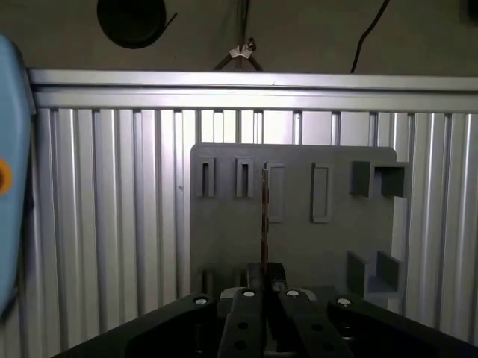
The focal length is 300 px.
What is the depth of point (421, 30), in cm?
113.2
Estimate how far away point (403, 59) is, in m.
1.14
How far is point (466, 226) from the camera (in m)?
0.31
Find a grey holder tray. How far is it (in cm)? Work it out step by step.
Pixel: (332, 194)
Opposite edges: (191, 218), (392, 223)
Apparent span = √((392 - 191)² + (223 - 218)²) = 201 px
Real span ≈ 20.5 cm
Depth = focal length · real span / apparent span = 300 · 20.5 / 201 = 30.6 cm
